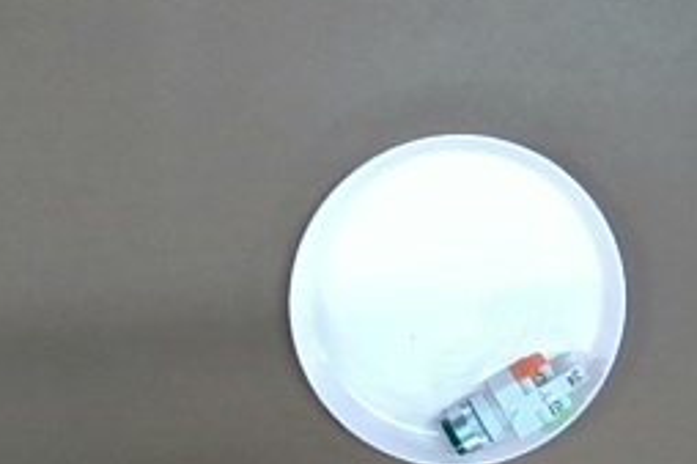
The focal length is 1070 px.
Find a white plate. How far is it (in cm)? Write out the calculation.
Position in the image: (456, 256)
Opposite edges: (289, 300), (624, 300)
Size in the image = 624 - 289 = 335 px
Actual size ≈ 18.4 cm
Distance = focal length × actual size / size in the image = 1070 × 18.4 / 335 = 58.8 cm
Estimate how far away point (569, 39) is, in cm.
57.4
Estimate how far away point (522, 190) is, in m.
0.585
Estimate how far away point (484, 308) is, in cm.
59.8
